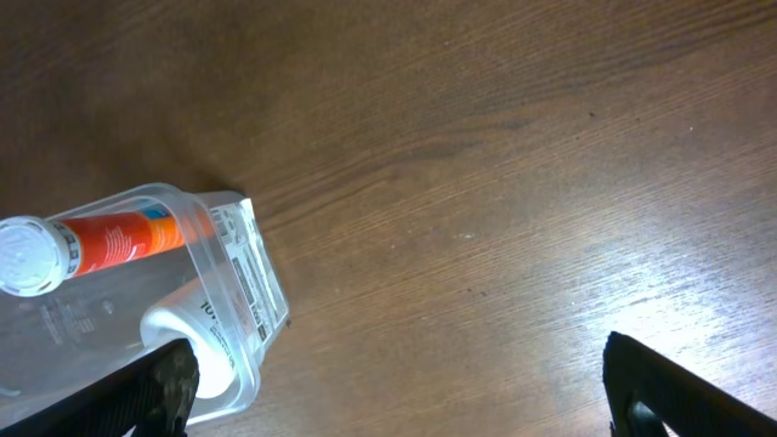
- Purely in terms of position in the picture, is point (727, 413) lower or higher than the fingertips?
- lower
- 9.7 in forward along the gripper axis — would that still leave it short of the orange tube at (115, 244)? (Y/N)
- N
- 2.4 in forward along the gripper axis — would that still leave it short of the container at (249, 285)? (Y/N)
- Y
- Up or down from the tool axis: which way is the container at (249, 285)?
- down
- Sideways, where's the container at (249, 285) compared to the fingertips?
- left by 8.8 cm
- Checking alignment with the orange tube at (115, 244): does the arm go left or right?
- left
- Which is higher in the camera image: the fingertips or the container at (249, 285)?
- the container at (249, 285)
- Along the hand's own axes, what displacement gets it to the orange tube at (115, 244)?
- left by 14.0 cm, down by 2.6 cm, forward by 10.5 cm
